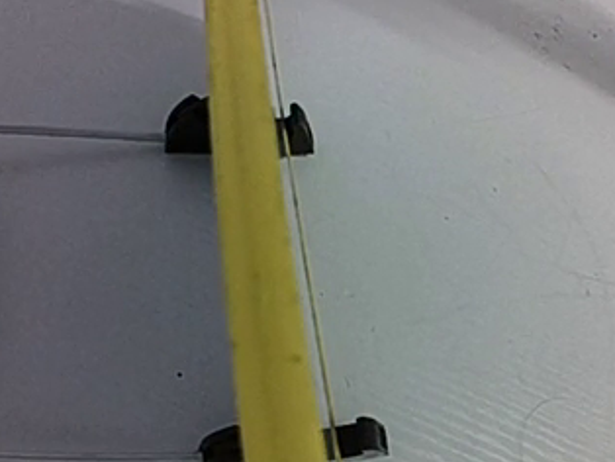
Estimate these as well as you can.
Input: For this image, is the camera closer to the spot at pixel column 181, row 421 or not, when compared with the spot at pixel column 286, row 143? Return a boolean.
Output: True
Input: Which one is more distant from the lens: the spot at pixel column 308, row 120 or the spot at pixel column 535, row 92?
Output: The spot at pixel column 535, row 92
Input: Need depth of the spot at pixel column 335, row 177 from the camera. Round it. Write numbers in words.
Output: Thirty-four centimetres
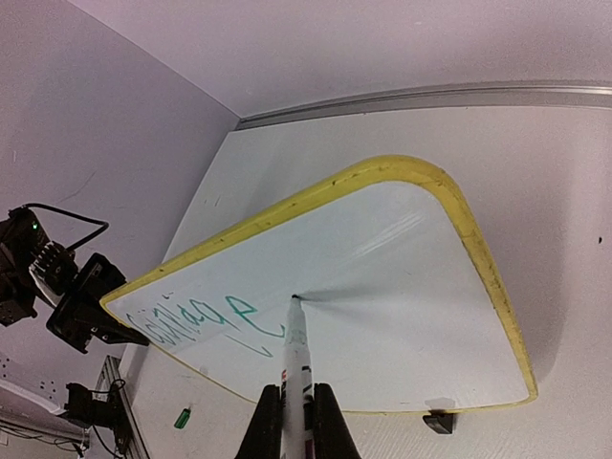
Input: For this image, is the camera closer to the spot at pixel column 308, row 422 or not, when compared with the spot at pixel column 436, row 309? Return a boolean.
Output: True
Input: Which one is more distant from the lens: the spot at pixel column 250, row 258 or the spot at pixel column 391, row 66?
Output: The spot at pixel column 391, row 66
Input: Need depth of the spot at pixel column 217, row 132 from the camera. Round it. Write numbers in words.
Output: Eighty-four centimetres
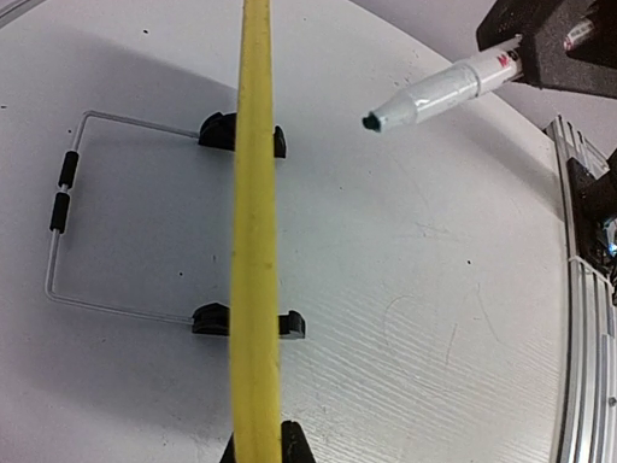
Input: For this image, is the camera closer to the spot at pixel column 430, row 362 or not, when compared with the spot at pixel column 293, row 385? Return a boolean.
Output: False
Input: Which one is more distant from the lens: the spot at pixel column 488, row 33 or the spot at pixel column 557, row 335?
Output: The spot at pixel column 557, row 335
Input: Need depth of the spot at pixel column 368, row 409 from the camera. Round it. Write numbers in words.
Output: Twenty-seven centimetres
